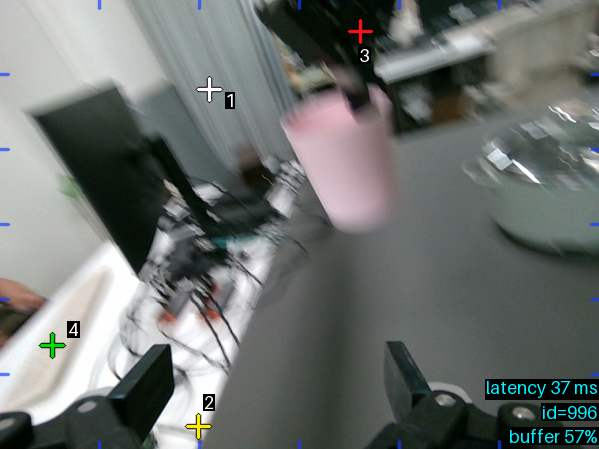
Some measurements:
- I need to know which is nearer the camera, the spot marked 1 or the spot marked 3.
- the spot marked 3
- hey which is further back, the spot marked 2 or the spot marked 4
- the spot marked 4
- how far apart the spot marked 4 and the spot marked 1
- 1894 mm
